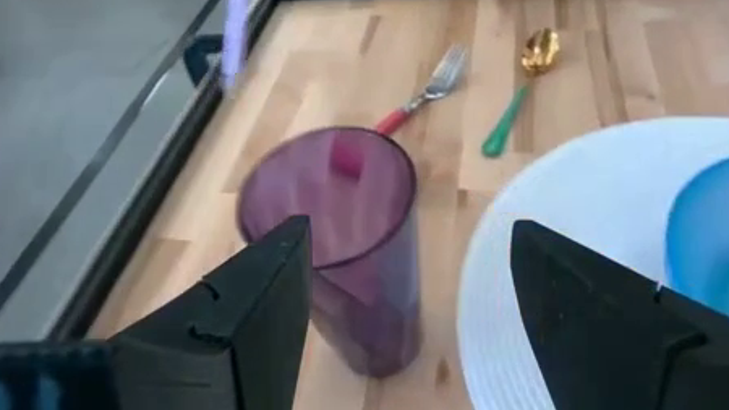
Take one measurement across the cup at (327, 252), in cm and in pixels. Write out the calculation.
Physical size: about 12.3 cm
Edges: (325, 129), (330, 344)
Apparent size = sqrt((330 - 325)^2 + (344 - 129)^2) = 215 px
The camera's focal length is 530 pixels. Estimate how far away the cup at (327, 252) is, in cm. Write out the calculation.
Depth = focal length * physical size / apparent size = 530 * 12.3 / 215 = 30.3 cm
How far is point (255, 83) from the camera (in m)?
0.60
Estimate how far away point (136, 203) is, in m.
0.48
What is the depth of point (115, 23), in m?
2.69
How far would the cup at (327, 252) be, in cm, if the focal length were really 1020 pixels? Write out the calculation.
Depth = focal length * physical size / apparent size = 1020 * 12.3 / 215 = 58.4 cm
